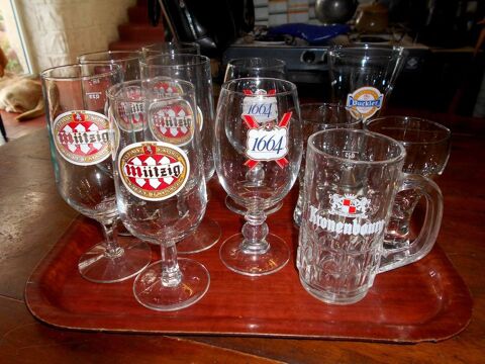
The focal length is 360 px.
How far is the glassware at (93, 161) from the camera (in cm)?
30.0
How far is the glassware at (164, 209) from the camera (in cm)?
27.5
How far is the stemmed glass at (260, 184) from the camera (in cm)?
31.4
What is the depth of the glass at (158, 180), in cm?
27.5
